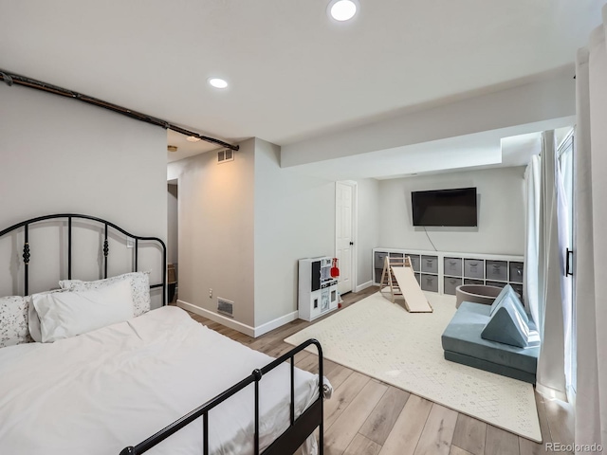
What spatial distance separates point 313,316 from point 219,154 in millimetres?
2708

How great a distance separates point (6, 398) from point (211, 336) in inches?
37.6

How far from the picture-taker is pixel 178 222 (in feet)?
14.1

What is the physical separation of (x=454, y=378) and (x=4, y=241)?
12.3 feet

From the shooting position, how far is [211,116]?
2.60 meters

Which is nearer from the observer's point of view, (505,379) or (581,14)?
(581,14)

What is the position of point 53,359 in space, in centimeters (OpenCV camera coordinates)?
(-144, 76, 148)

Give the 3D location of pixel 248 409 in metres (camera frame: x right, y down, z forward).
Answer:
(-0.25, 0.83, 1.18)

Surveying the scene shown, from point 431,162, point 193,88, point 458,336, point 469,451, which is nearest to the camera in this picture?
point 469,451

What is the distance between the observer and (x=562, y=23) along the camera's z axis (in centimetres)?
140

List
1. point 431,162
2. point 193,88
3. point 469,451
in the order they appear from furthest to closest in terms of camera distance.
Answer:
point 431,162 > point 193,88 > point 469,451

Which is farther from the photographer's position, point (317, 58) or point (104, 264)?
point (104, 264)

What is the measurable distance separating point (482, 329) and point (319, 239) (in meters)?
2.42

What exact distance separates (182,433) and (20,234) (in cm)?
200

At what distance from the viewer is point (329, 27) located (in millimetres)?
1444

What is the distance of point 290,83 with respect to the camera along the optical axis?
2.01 m

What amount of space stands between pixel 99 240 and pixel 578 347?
3204 millimetres

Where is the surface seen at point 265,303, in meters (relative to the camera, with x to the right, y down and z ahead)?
(-0.51, 1.01, 3.39)

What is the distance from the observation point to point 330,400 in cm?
209

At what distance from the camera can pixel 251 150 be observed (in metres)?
3.27

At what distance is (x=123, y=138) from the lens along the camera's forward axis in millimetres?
2430

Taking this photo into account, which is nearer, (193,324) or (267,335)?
(193,324)

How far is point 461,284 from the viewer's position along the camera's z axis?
485cm
